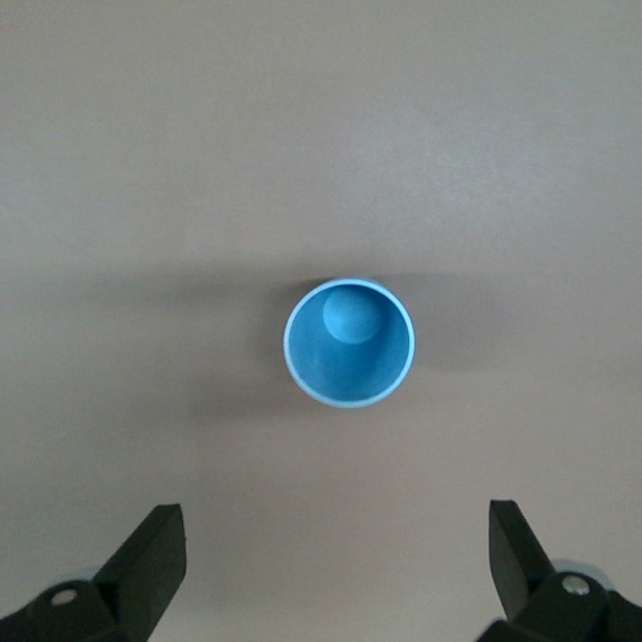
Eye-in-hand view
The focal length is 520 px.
[INFO] claw tip to the blue cup distance (cm): 24
